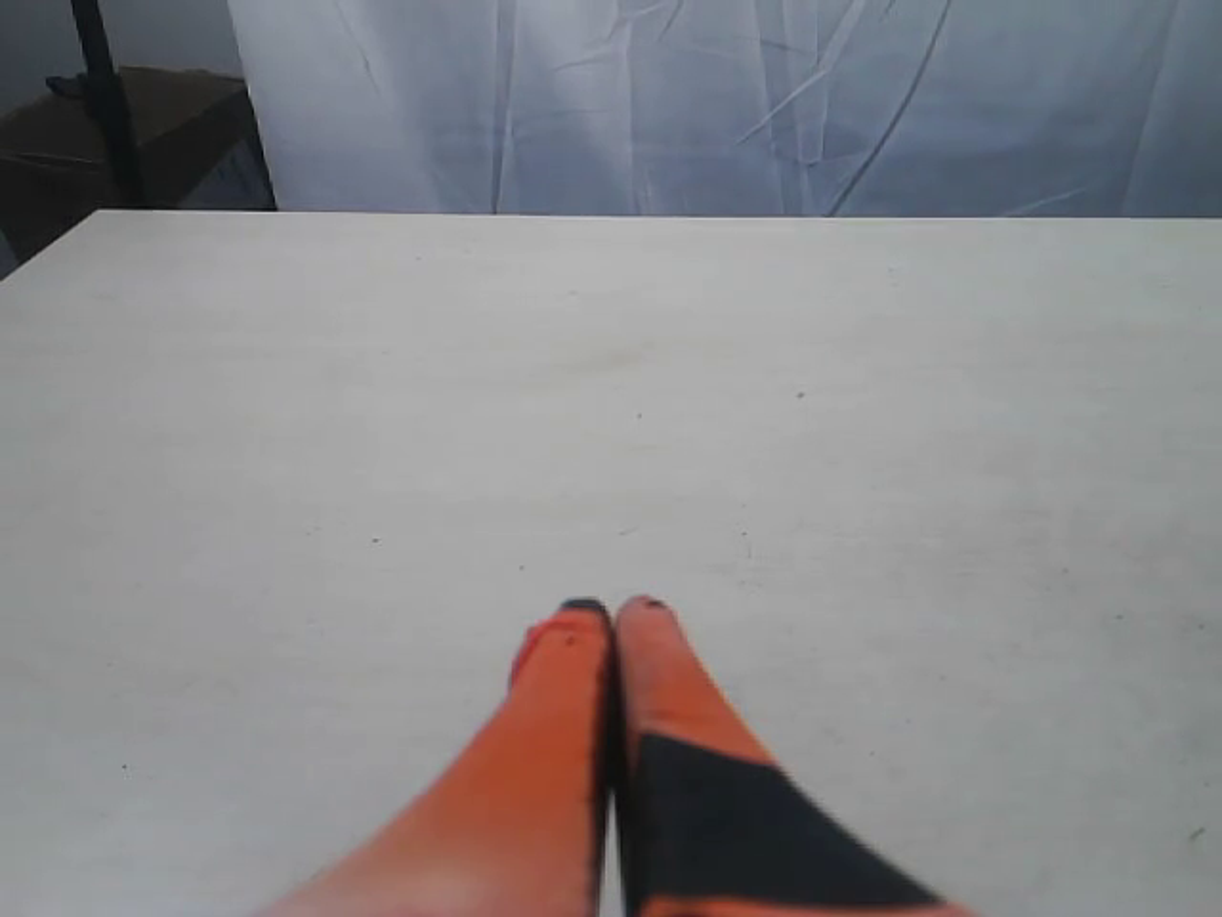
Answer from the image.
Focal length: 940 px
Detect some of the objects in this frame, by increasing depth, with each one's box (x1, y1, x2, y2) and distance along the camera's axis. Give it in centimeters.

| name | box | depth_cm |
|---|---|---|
| black metal pole | [71, 0, 147, 206] | 75.5 |
| translucent plastic sheet | [231, 0, 1222, 216] | 77.1 |
| brown cardboard box | [0, 67, 271, 262] | 80.1 |

